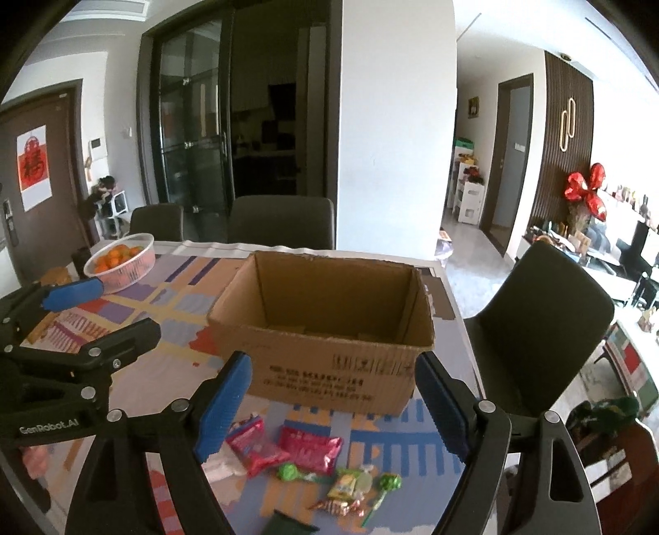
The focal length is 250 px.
Operator: From where the camera stands, is the point at <382, 138> or the point at <473, 295> closer?
(A) the point at <382, 138>
(B) the point at <473, 295>
Robot: A
Operator: Estimate the distance between the camera and the point at <342, 183>.
(A) 2.64 m
(B) 5.33 m
(C) 0.65 m
(D) 1.30 m
Robot: D
Operator: What's the depth of the point at <297, 274> in this frame?
(A) 0.36 m
(B) 0.19 m
Robot: A
Operator: How far away from the viewer does the point at <544, 224> sit?
(A) 17.07 m
(B) 7.95 m
(C) 1.73 m
(D) 3.71 m
Robot: C
Operator: How much distance lies between the point at <475, 181> and the point at <473, 295>, point to point?
(A) 1.03 m
(B) 0.73 m
(C) 2.07 m
(D) 1.46 m
Robot: C
Operator: What's the camera's distance to the point at <475, 181>?
(A) 2.90 m
(B) 5.00 m
Robot: A
